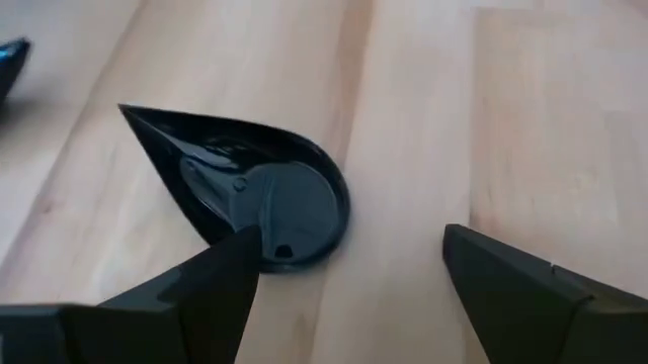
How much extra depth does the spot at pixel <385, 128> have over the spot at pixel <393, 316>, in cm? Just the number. 2.6
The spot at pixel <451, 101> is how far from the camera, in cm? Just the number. 13.3
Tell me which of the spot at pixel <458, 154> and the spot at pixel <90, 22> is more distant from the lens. spot at pixel <90, 22>
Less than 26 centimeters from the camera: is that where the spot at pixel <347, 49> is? Yep.
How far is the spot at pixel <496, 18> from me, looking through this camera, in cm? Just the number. 14.4
